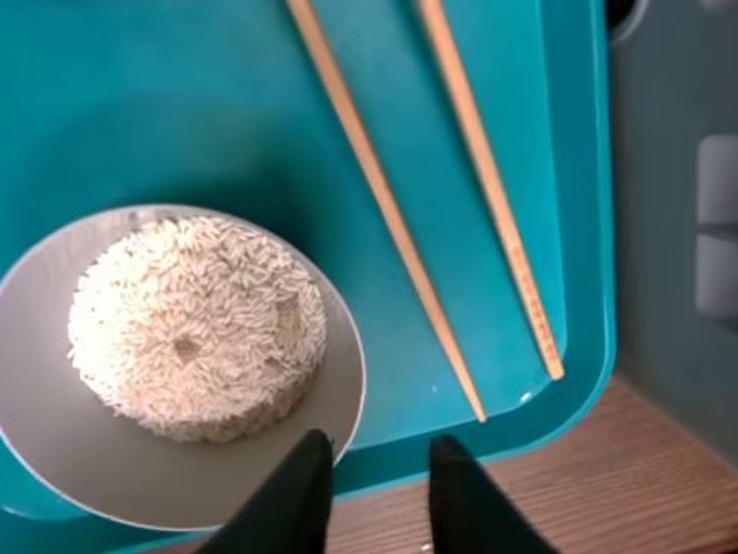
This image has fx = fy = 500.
- Measure the teal tray near x=74, y=106 to point x=254, y=77, straight line. I need it in cm. Roughly is fine. Tell me briefly.
- Estimated: 6 centimetres.
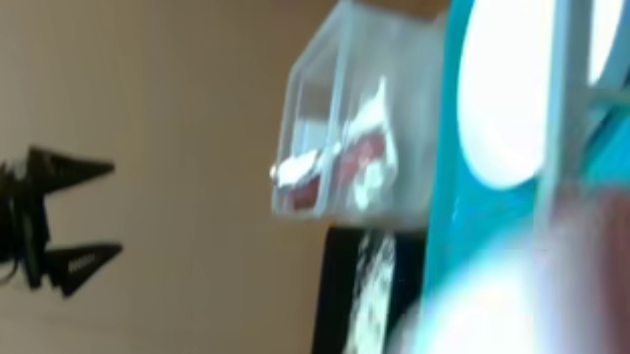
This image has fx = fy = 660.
- Measure the cardboard wall near x=133, y=25 to point x=101, y=67, straight line. I need it in cm. Roughly is fine. Tell me briefly.
- Estimated: 9 centimetres.
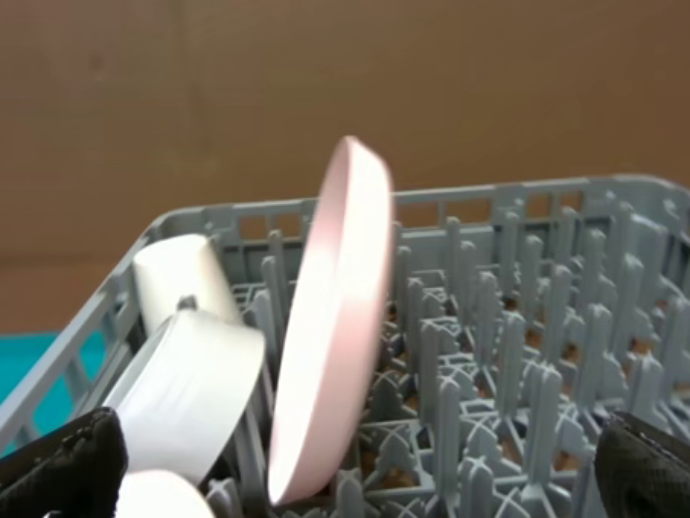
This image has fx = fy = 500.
- Measure point x=153, y=249 to the rack near x=667, y=212, straight line. I need it in cm. Roughly is fine. Tell me briefly.
- Estimated: 45 centimetres.
